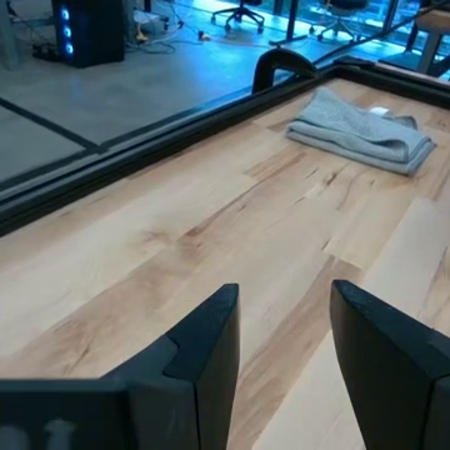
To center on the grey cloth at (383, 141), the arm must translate right.
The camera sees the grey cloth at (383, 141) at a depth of 46.0 centimetres.
